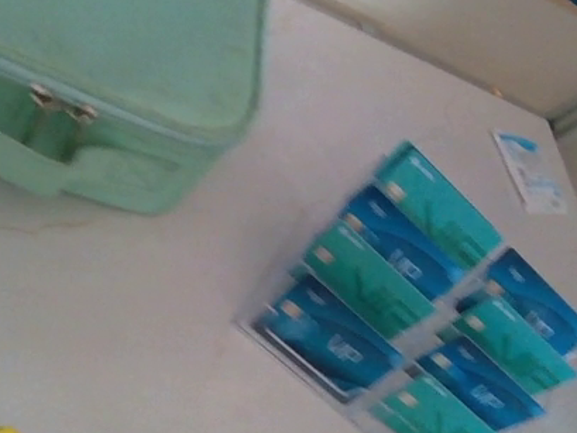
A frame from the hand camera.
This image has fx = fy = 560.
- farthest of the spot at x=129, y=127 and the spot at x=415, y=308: the spot at x=415, y=308
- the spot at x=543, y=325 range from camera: 36.3 centimetres
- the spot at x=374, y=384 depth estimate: 34.7 centimetres
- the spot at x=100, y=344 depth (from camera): 29.1 centimetres
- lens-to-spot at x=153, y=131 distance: 27.2 centimetres
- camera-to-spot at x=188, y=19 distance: 31.0 centimetres
